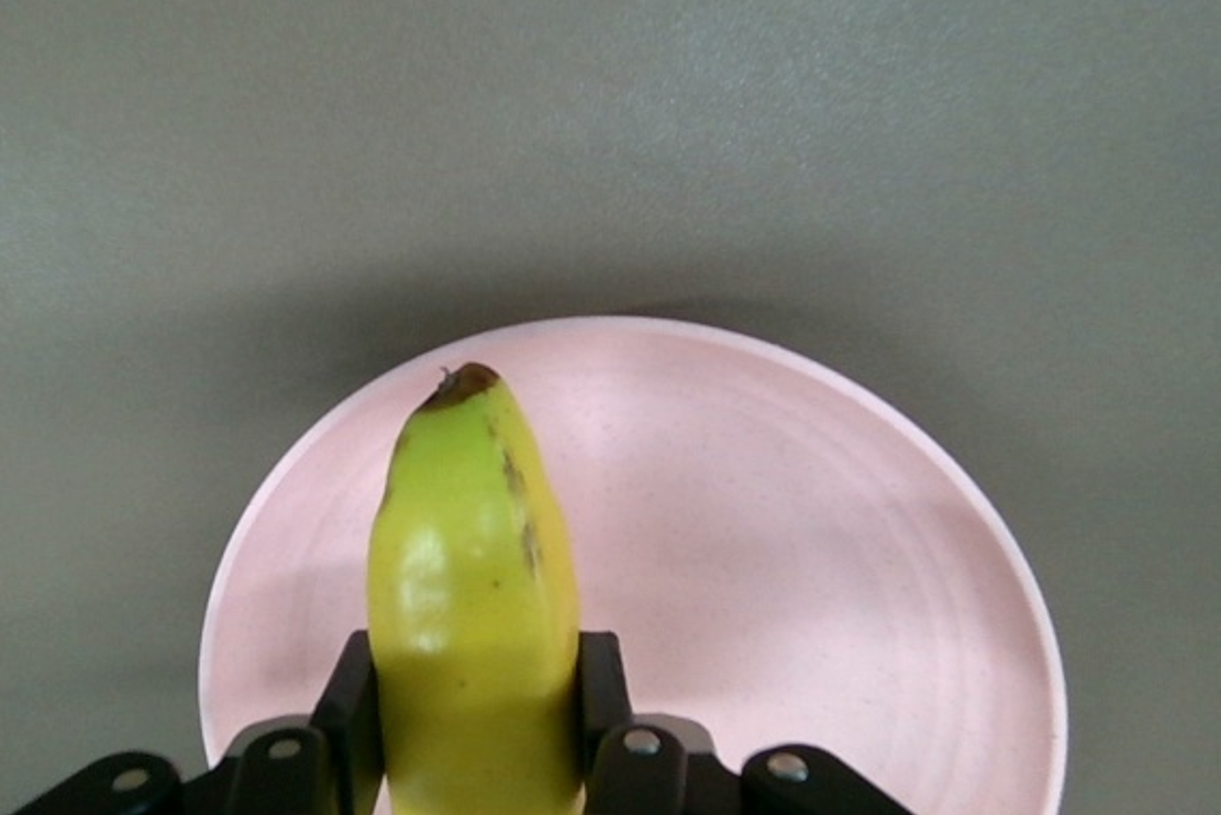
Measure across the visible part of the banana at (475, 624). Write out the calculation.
Real size ≈ 3.6 cm
Edge pixels: (368, 624), (579, 624)
Size in pixels = 579 - 368 = 211 px
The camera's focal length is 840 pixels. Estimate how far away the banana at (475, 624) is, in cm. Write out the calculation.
Depth = focal length × real size / size in pixels = 840 × 3.6 / 211 = 14.3 cm
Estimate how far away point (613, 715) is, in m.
0.127
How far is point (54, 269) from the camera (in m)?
0.208
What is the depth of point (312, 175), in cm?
19.6
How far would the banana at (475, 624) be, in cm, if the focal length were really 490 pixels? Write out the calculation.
Depth = focal length × real size / size in pixels = 490 × 3.6 / 211 = 8.4 cm
